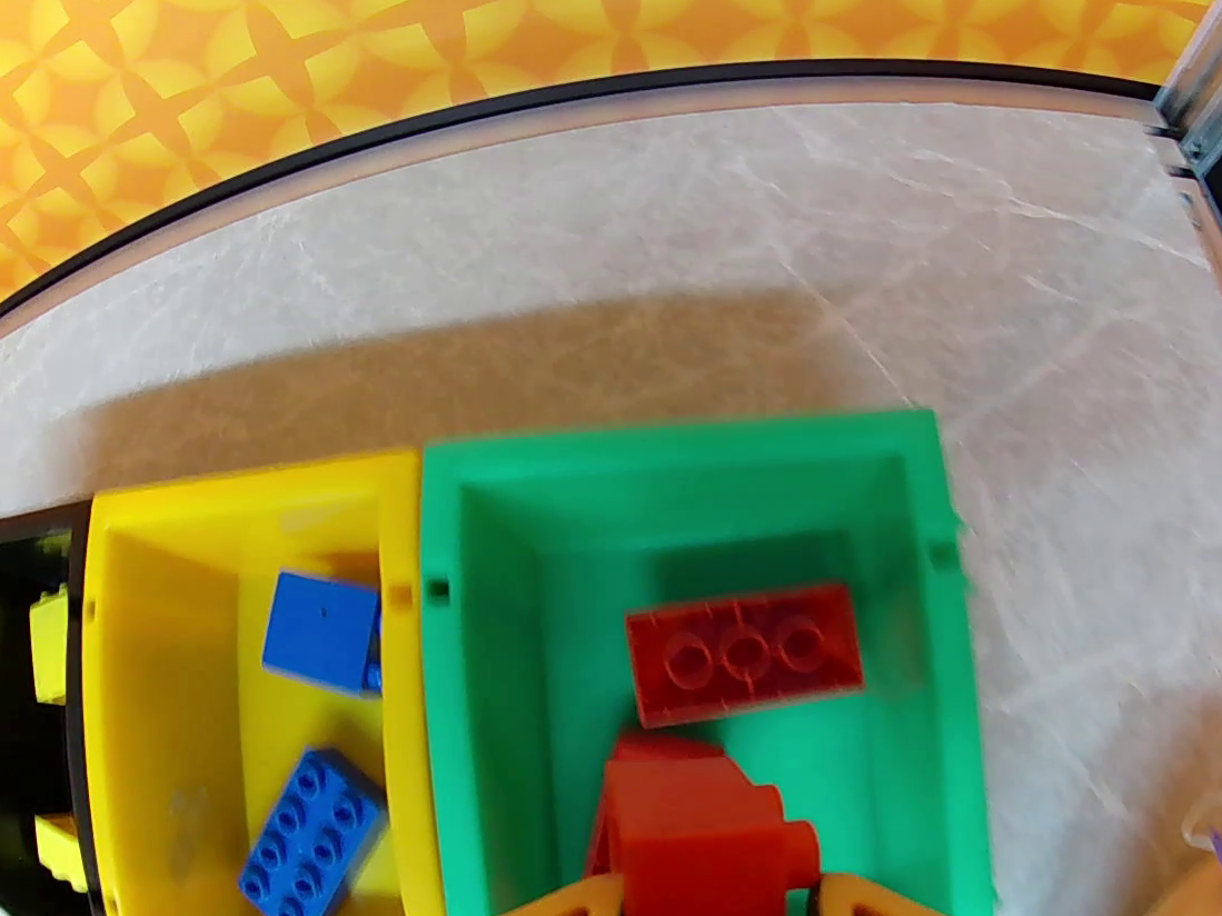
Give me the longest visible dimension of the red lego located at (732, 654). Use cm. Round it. 6 centimetres
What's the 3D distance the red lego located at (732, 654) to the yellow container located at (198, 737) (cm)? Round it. 18 centimetres
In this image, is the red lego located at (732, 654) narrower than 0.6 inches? no
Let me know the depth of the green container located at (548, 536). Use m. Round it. 0.21 metres
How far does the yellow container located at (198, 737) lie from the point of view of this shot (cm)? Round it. 20 centimetres
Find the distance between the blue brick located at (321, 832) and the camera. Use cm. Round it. 20 centimetres
